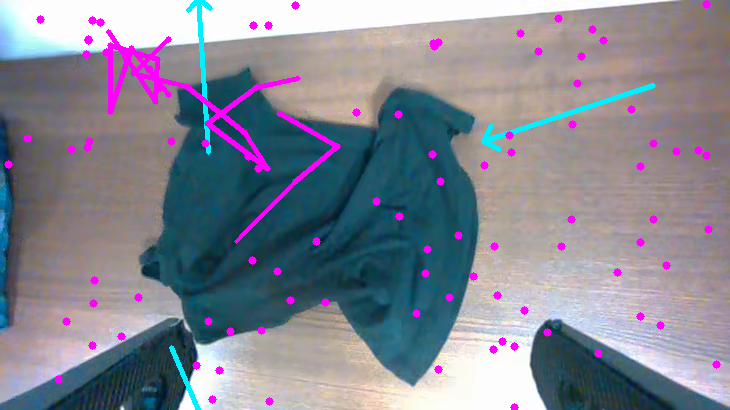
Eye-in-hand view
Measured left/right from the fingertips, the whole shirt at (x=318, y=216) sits 2.3 inches left.
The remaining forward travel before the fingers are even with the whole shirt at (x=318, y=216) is 14.5 inches.
